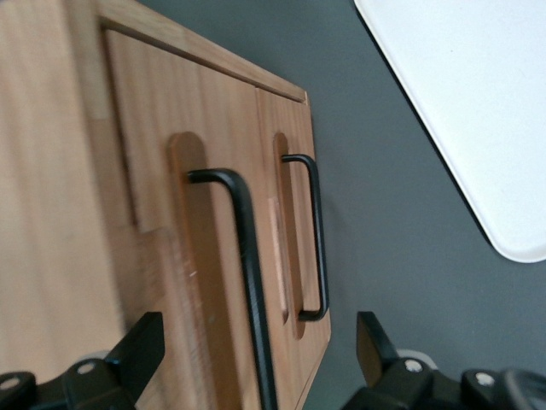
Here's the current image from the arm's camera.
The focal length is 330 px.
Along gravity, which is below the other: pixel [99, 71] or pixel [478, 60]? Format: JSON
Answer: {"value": "pixel [478, 60]"}
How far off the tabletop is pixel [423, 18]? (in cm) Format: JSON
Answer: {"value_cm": 0.0}
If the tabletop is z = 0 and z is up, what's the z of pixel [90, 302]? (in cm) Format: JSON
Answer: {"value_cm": 33.3}
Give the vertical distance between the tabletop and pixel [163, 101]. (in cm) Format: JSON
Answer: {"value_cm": 28.0}
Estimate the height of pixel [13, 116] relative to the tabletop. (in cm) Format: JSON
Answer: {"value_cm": 33.2}
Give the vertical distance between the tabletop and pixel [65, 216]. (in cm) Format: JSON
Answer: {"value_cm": 33.2}
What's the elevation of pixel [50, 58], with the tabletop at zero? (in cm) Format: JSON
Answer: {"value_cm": 33.0}
